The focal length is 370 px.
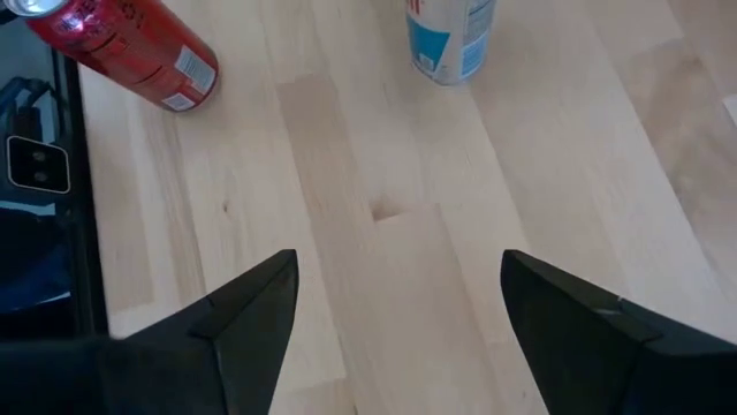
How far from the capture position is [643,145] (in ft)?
0.785

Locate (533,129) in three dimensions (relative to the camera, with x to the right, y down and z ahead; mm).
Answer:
(113, -53, 255)

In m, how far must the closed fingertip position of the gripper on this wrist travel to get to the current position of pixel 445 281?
0.151

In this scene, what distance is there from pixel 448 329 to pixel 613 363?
7.32 inches

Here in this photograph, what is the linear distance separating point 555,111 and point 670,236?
0.344 feet

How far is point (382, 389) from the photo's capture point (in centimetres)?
24.8

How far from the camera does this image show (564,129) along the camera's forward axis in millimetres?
251

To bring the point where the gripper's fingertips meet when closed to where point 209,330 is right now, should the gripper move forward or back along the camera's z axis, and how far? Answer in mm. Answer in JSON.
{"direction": "back", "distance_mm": 48}

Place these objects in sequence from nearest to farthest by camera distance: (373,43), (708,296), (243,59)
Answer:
(708,296), (373,43), (243,59)

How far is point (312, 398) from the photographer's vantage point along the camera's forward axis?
10.09 inches

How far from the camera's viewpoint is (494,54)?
0.883 ft

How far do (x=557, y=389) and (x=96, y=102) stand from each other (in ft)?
1.354

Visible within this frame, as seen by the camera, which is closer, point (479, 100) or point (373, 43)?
point (479, 100)

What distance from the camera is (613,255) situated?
0.763 feet

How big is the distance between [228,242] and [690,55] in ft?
1.130

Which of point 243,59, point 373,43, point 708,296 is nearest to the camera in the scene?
point 708,296

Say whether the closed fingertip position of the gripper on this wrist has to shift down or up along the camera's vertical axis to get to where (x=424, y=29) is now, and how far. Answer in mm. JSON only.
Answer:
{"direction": "up", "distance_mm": 123}

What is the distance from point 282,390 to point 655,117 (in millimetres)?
309

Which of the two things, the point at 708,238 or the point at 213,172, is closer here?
the point at 708,238

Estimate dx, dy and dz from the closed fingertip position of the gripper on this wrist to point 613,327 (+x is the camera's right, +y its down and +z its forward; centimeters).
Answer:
(3.3, 0.3, -4.3)

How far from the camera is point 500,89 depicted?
0.264 metres

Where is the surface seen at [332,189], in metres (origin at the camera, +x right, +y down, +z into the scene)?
(-0.026, -0.013, 0.278)

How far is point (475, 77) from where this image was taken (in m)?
0.270

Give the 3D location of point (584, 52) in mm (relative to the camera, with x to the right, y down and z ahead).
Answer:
(149, -107, 256)

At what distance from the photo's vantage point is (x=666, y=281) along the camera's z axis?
0.736 feet

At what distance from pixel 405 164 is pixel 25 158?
0.959ft

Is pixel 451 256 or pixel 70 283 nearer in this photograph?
pixel 451 256
